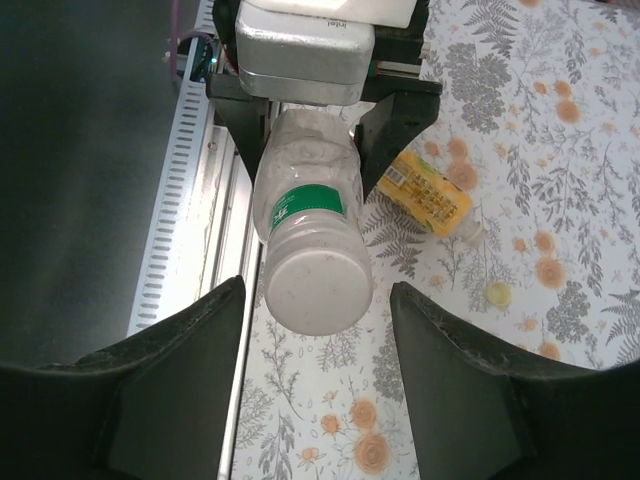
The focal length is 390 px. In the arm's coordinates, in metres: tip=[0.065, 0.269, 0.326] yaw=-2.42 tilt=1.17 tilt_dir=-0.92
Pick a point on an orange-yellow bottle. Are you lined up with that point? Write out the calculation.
Orange-yellow bottle: at (412, 182)
Going straight down, the gripper lands at: (317, 289)
Error right in the image ≈ 0.149 m
Error up in the image ≈ 0.170 m
Image right, in the arm's axes = (cos(yaw), sin(yaw)) = (cos(-2.42), sin(-2.42)) = (-0.751, -0.661)
Image up, in the arm's axes = (-sin(yaw), cos(yaw)) = (0.661, -0.751)
Move = error right · image right + error up · image up = 0.149 · (-0.751, -0.661) + 0.170 · (0.661, -0.751) = (0.000, -0.226) m
Target = tip + move = (0.065, 0.269) + (0.000, -0.226) = (0.065, 0.043) m
Distance to move = √(0.000² + (-0.226)²) = 0.226 m
Lined up (within 0.02 m)? 0.226 ≥ 0.02, so no
